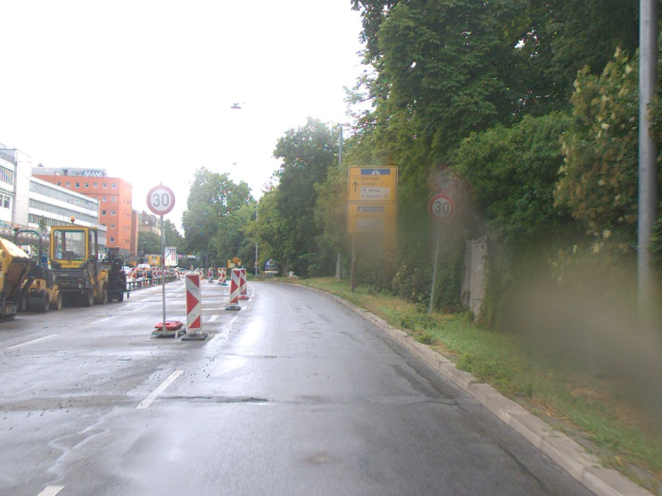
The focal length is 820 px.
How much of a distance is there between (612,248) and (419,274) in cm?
1999

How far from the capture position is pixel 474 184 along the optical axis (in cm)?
1841

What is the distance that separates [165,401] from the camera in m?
9.00

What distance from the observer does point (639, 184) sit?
1361 centimetres

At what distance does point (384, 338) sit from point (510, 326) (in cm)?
408

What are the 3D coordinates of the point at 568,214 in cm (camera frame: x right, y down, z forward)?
(473, -64, 1635)

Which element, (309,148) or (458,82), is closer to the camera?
(458,82)

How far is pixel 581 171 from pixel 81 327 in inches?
461

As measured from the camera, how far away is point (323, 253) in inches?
2923

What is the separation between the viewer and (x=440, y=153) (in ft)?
89.4

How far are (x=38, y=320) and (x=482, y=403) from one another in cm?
1535

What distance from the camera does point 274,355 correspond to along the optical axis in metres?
13.3

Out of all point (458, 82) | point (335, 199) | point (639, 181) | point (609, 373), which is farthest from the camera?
point (335, 199)

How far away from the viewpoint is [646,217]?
1328 centimetres

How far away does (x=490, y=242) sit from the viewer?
1917 centimetres

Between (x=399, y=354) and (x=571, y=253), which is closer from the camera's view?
(x=399, y=354)

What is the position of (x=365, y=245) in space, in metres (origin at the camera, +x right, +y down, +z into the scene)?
(2.01, -0.16, 48.76)

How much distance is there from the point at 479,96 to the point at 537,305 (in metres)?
10.5

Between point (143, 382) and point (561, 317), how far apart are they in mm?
9798

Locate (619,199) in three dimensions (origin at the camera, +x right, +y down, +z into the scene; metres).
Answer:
(4.82, -0.77, 13.73)

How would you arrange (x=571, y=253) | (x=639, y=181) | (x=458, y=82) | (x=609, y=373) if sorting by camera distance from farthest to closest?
1. (x=458, y=82)
2. (x=571, y=253)
3. (x=639, y=181)
4. (x=609, y=373)

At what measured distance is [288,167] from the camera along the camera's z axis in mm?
69841
